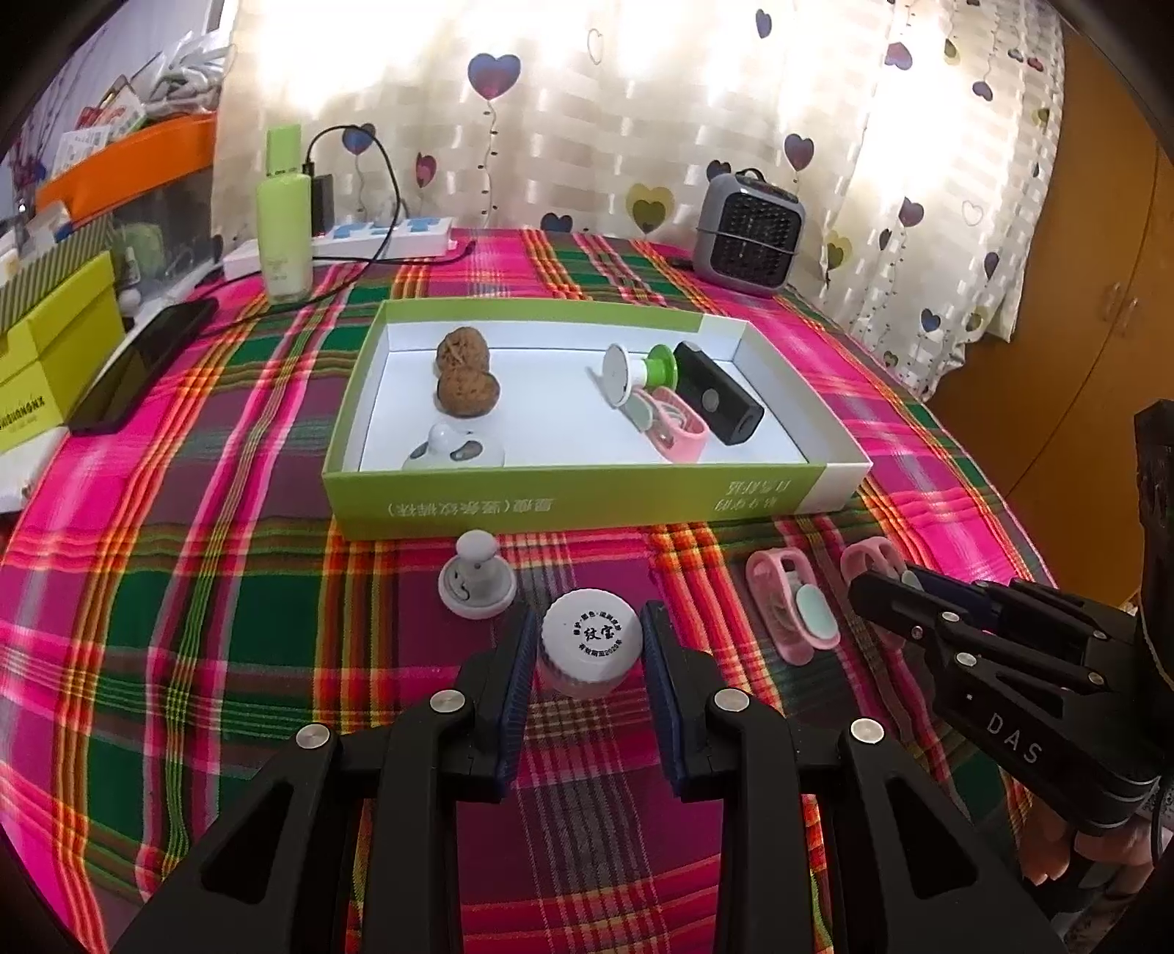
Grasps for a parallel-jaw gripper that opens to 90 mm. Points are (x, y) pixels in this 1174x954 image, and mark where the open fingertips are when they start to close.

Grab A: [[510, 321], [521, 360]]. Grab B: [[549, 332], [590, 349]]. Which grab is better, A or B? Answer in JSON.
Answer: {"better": "A", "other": "slips"}

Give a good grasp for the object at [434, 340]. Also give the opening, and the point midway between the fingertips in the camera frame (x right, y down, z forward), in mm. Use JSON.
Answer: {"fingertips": [[316, 418], [417, 409]], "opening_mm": 51, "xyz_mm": [-104, -40, 193]}

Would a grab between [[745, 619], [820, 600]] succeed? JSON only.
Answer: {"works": true}

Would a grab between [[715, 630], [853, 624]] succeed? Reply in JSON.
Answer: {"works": true}

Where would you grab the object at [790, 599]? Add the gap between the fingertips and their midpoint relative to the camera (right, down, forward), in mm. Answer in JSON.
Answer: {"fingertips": [[712, 608], [853, 626]], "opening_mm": 67, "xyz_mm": [78, 46, 159]}

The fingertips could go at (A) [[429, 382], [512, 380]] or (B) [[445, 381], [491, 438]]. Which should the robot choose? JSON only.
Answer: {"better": "B", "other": "misses"}

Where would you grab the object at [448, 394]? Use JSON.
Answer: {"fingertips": [[425, 403], [514, 402]]}

